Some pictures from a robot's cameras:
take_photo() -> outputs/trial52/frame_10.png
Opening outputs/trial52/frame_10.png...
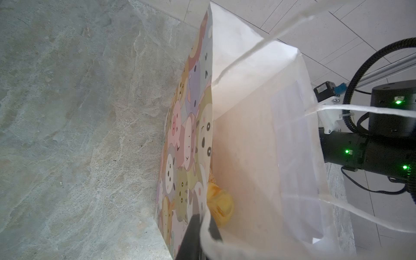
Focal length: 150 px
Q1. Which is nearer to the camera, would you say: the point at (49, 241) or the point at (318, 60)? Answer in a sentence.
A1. That's the point at (49, 241).

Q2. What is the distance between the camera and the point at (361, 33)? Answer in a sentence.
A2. That's 48.6 cm.

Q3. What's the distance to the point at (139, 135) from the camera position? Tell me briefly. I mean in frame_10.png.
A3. Maybe 32.4 cm.

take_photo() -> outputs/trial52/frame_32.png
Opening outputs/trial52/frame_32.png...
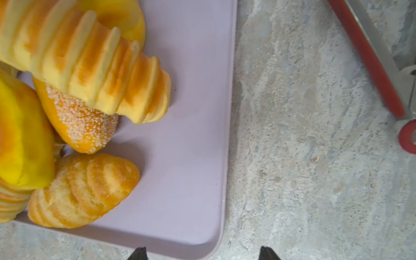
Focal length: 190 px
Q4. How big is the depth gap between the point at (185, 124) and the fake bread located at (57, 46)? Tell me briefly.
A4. 6.5 cm, approximately.

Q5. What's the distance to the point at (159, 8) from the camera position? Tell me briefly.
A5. Maybe 20.6 cm.

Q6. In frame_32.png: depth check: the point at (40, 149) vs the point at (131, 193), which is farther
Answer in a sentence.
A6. I think the point at (131, 193).

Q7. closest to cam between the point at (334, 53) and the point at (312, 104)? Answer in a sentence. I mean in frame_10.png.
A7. The point at (312, 104) is nearer.

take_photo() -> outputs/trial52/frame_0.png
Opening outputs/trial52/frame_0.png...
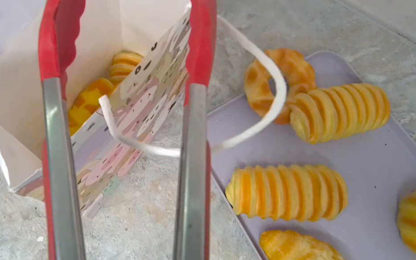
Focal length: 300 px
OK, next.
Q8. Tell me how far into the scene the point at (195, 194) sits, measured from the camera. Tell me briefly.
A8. 9.5 cm.

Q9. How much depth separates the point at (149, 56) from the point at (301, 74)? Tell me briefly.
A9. 28.3 cm.

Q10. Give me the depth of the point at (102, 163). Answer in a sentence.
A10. Its depth is about 26.9 cm.

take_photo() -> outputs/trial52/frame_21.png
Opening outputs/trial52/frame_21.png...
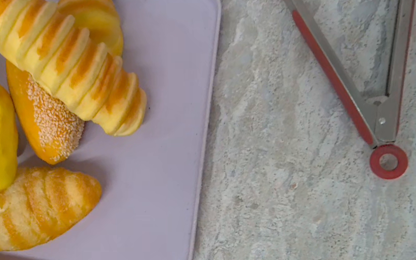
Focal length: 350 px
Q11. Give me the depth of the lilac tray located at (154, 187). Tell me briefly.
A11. Roughly 29.6 cm.

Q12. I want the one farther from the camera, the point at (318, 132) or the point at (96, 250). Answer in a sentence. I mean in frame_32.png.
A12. The point at (96, 250) is deeper.

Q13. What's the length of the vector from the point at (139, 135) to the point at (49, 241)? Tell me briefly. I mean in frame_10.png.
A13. Approximately 21.4 cm.

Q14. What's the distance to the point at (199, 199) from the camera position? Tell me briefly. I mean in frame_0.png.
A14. Estimated at 9.5 cm.

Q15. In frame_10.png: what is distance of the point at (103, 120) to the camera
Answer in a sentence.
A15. The point at (103, 120) sits about 30.2 cm away.

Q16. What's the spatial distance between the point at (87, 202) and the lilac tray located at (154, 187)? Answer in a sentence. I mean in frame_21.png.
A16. My estimate is 5.9 cm.

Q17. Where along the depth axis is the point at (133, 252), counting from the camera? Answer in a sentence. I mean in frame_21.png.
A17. It's about 27.9 cm away.

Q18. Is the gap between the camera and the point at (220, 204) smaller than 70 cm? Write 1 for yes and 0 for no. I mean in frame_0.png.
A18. 1

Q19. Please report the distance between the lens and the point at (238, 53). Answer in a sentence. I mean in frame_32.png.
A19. Its depth is about 18.5 cm.

